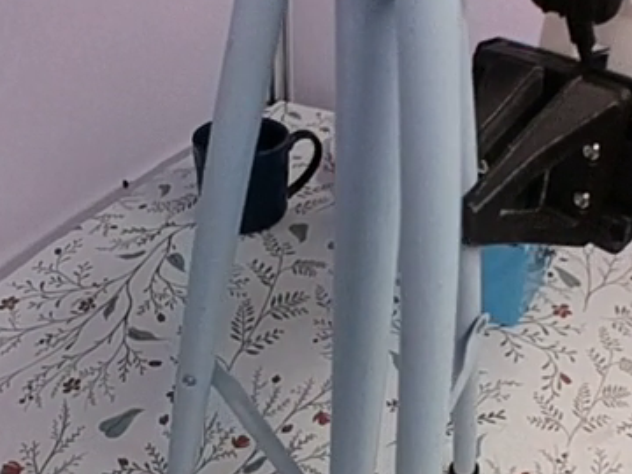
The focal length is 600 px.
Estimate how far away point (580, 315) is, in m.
0.464
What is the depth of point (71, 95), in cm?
55.6
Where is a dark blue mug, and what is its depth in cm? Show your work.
Location: (269, 188)
Edge pixels: (273, 226), (293, 132)
Apparent span = √((293 − 273)² + (226 − 132)²) = 96 px
Physical span ≈ 9.2 cm
Distance from the camera = focal length × physical span ÷ apparent span = 600 × 9.2 ÷ 96 = 57.5 cm
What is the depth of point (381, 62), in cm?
13.4
